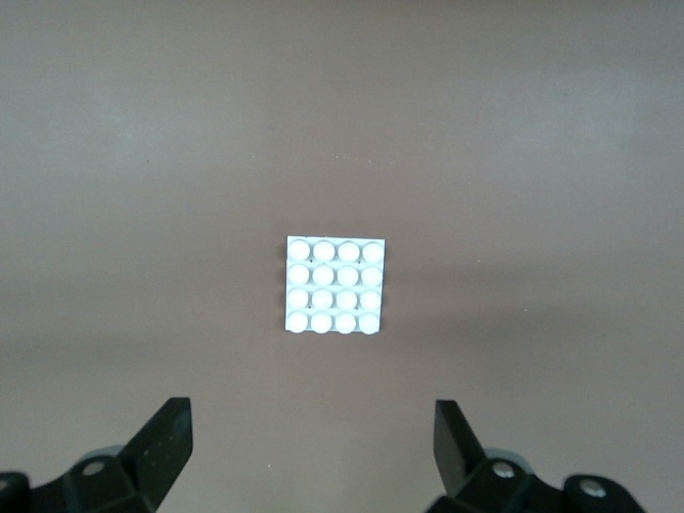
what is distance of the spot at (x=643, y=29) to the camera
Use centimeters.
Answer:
around 52.0 centimeters
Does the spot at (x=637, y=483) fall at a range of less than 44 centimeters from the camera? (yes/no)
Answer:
no
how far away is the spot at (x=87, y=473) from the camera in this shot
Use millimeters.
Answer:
around 106 millimeters
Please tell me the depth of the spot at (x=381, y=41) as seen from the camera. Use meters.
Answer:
around 0.503 meters
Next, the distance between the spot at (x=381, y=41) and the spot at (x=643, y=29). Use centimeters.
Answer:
around 33.6 centimeters
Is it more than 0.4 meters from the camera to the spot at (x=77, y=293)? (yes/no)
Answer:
yes
